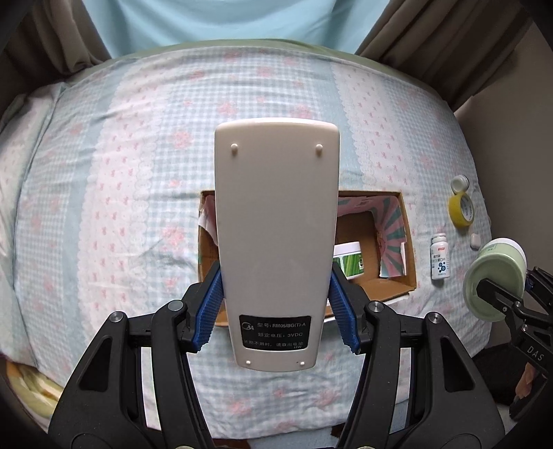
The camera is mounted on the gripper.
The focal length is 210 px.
[request] In terms of distance from the camera, does the small green-label tub at pixel column 347, row 259 exceed the remote at pixel column 275, row 242? Write 1 for yes and 0 for no.
[reply] 1
[request] Which is farther away in this picture, the spot at pixel column 367, row 63 or the spot at pixel column 274, row 215?
[reply] The spot at pixel column 367, row 63
[request] Let me know the depth of the spot at pixel column 258, row 33. Use cm. No need to be exact.
[reply] 61 centimetres
[request] Okay, the spot at pixel column 390, row 210 versus the spot at pixel column 306, row 302: which one's closer to the camera?
[reply] The spot at pixel column 306, row 302
